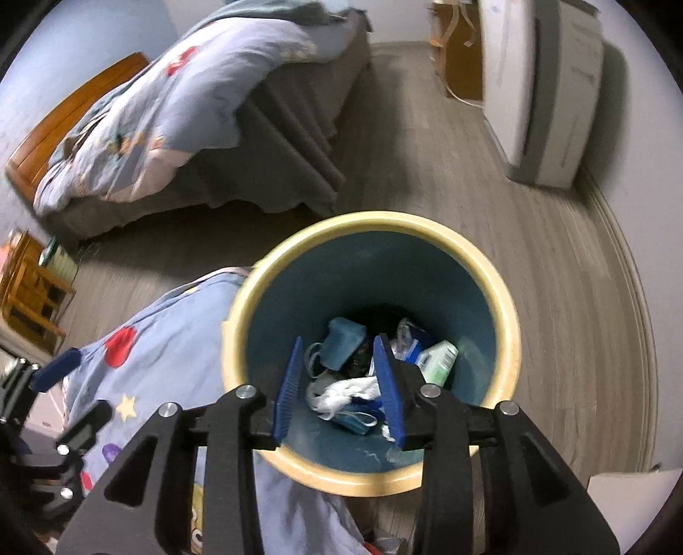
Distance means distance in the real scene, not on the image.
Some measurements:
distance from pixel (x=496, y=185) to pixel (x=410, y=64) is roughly 149.7 cm
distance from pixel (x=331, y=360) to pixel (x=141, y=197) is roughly 55.0 cm
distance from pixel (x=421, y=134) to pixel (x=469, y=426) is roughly 94.6 cm
